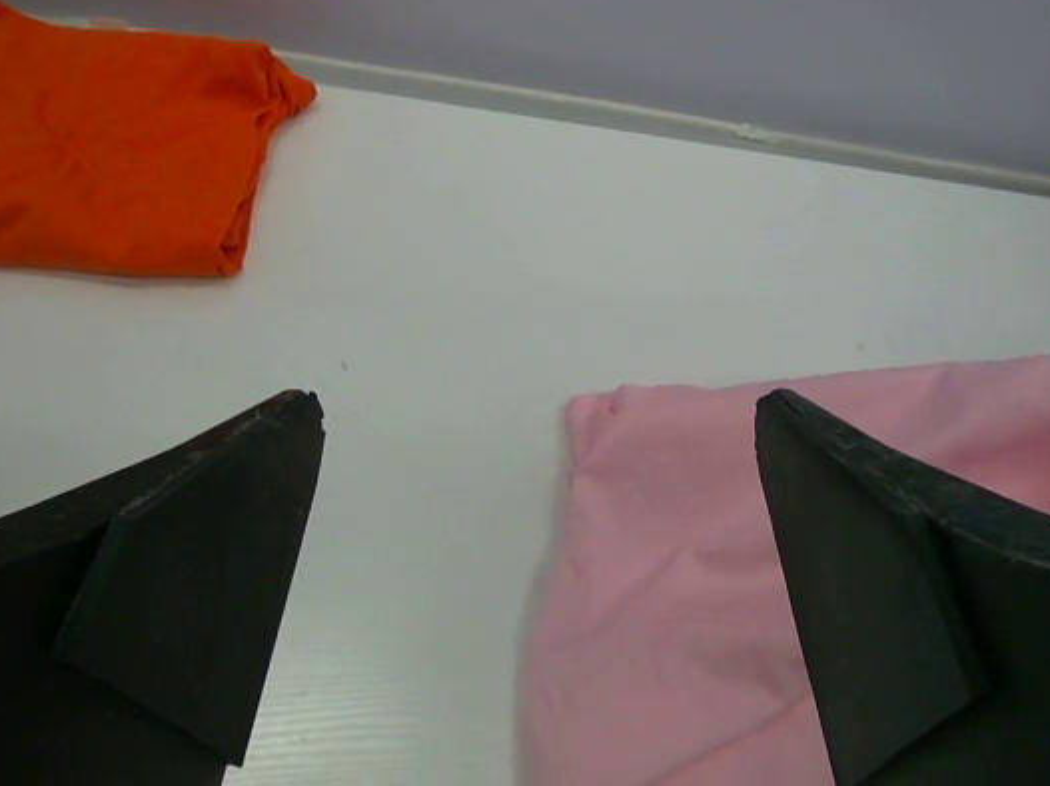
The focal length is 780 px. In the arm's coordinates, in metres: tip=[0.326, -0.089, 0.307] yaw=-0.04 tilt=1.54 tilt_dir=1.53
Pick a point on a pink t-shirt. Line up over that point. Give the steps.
Pink t-shirt: pixel (725, 567)
Going straight down, the gripper lands at: (418, 709)
Offset right in the image ≈ 0.160 m
Offset up in the image ≈ 0.076 m
Image right, in the arm's axes = (cos(yaw), sin(yaw)) = (cos(-0.04), sin(-0.04)) = (0.999, -0.040)
Image up, in the arm's axes = (-sin(yaw), cos(yaw)) = (0.040, 0.999)
Move = offset right · image right + offset up · image up = 0.160 · (0.999, -0.040) + 0.076 · (0.040, 0.999) = (0.163, 0.070) m
New position = tip + move = (0.326, -0.089) + (0.163, 0.070) = (0.489, -0.019) m
Length of the move = √(0.163² + 0.070²) = 0.177 m
Already lined up (within 0.02 m)? 0.177 ≥ 0.02, so no
